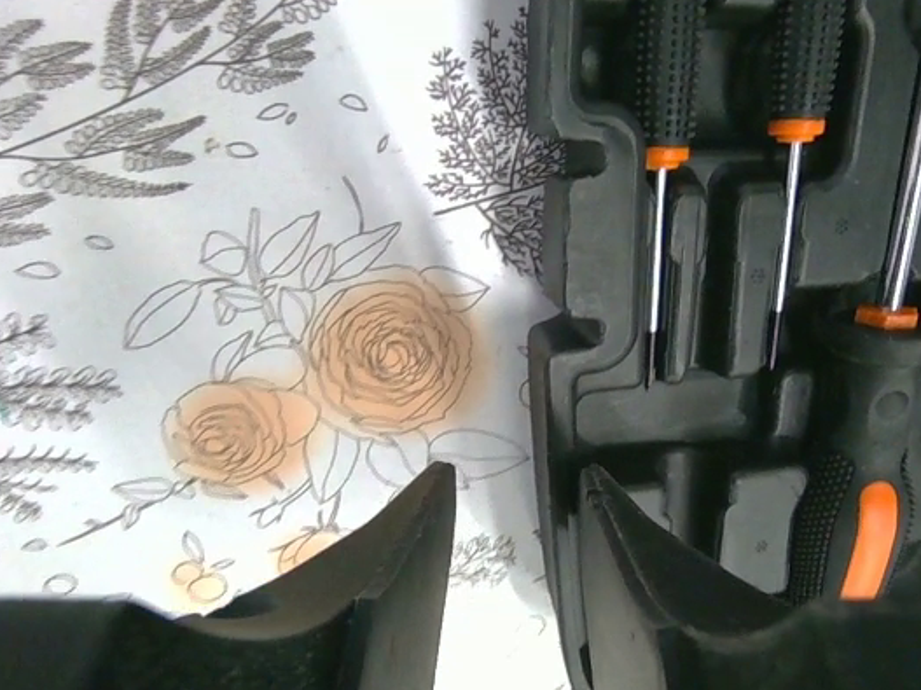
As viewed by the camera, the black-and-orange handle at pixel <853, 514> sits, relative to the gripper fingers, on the right.
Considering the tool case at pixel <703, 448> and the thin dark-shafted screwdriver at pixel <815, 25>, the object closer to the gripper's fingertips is the tool case.
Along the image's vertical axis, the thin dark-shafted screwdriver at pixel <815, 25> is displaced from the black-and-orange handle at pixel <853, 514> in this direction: up.
